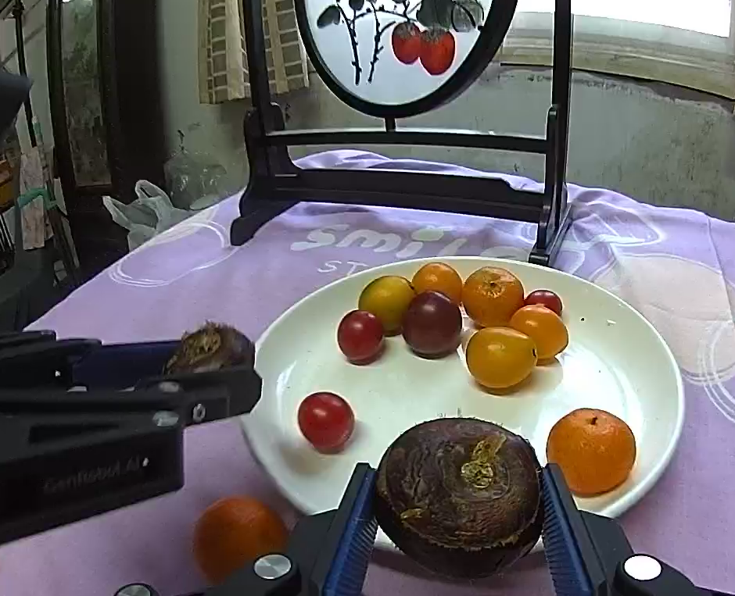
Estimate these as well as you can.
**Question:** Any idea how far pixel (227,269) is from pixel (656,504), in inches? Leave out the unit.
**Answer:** 16.3

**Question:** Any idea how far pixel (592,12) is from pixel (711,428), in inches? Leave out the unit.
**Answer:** 38.4

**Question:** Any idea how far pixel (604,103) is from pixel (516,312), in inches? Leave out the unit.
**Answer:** 32.1

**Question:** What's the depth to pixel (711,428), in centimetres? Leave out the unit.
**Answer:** 22.1

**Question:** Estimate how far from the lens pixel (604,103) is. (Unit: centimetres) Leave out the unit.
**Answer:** 87.0

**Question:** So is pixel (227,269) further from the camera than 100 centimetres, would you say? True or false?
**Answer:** False

